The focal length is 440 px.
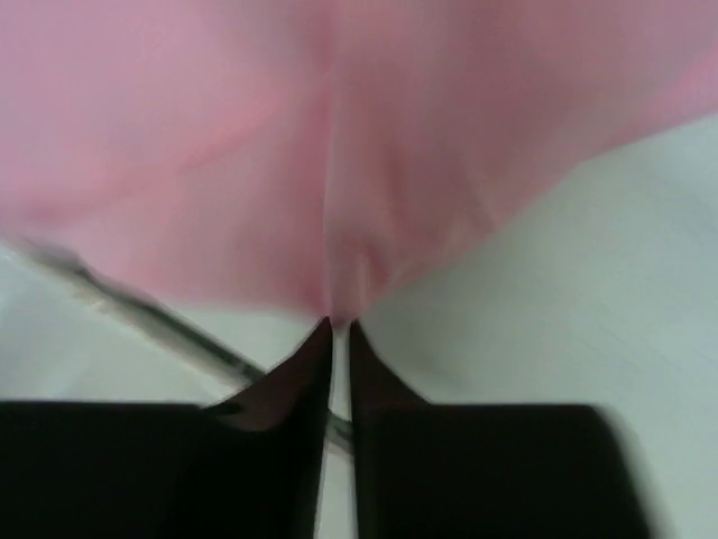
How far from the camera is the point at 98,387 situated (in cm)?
28.2

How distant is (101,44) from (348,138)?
0.269ft

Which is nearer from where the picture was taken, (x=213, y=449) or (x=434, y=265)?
(x=213, y=449)

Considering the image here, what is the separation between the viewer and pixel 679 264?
123 mm

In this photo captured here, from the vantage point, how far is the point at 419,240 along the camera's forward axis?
14.0cm

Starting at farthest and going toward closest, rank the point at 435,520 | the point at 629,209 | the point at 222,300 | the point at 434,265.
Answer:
the point at 222,300, the point at 434,265, the point at 629,209, the point at 435,520

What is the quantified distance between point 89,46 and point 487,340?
16.4cm

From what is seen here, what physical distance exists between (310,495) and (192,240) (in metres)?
0.128

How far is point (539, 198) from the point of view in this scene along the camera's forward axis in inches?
4.76

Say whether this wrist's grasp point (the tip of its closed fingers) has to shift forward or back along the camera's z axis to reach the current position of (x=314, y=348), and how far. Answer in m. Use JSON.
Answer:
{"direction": "back", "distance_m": 0.038}

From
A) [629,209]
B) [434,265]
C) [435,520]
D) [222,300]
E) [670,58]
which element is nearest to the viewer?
[435,520]

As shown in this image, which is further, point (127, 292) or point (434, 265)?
point (127, 292)

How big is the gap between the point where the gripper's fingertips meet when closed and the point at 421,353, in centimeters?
4.4

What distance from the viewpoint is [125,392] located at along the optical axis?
275 millimetres

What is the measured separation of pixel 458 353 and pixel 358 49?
0.112 m

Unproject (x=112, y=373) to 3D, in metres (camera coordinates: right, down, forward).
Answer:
(-0.150, 0.059, 0.264)

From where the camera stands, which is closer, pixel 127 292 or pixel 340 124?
pixel 340 124

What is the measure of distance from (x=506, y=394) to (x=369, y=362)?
99mm

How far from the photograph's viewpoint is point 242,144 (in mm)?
142

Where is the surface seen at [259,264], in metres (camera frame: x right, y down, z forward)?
(-0.038, -0.005, 0.169)

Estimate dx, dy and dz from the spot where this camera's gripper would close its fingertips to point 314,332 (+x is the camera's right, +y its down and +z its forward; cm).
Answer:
(-0.6, 0.0, -2.3)

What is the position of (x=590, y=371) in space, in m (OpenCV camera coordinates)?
(0.083, 0.034, 0.157)

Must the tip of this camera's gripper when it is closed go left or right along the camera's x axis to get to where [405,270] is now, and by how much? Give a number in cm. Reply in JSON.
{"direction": "right", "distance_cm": 2.2}

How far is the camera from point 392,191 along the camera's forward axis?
13.4 cm

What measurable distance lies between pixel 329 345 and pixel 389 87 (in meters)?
0.071

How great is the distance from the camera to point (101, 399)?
290 mm

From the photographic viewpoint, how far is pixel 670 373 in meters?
0.147
